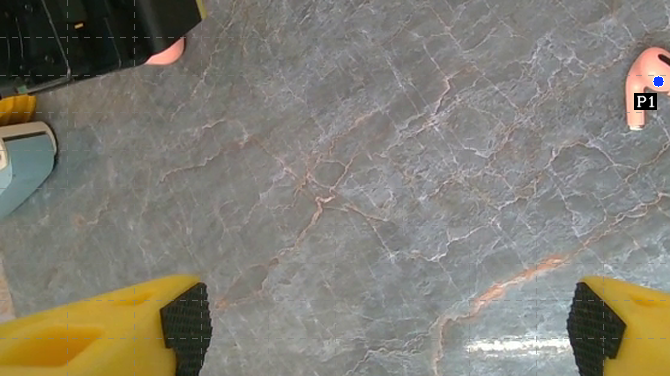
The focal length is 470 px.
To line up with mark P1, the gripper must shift right.
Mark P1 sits 17.3 cm from the camera.
